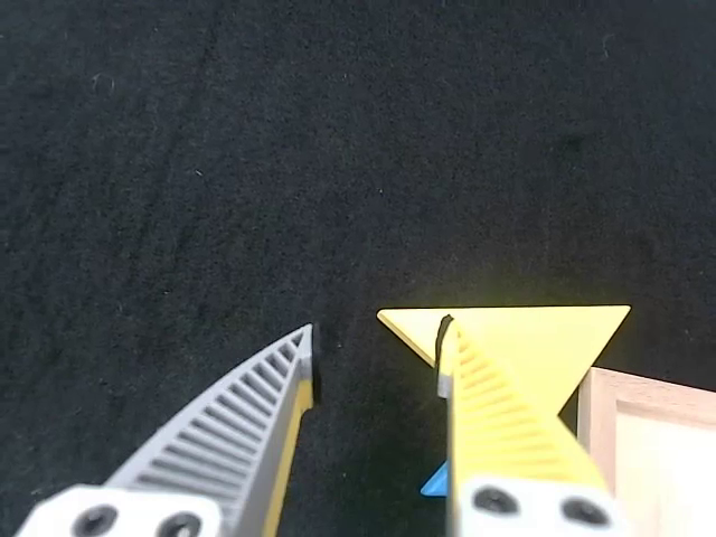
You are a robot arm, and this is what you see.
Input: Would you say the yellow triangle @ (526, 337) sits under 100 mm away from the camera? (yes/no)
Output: No
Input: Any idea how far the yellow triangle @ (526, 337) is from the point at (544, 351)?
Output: Around 8 mm
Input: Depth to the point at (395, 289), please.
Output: Around 180 mm
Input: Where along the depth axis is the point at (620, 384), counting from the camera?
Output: Around 175 mm
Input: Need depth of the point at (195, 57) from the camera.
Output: Around 198 mm
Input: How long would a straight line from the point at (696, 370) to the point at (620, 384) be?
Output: Around 35 mm
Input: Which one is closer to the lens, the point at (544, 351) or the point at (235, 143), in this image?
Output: The point at (544, 351)
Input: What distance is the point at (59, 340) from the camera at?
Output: Around 162 mm
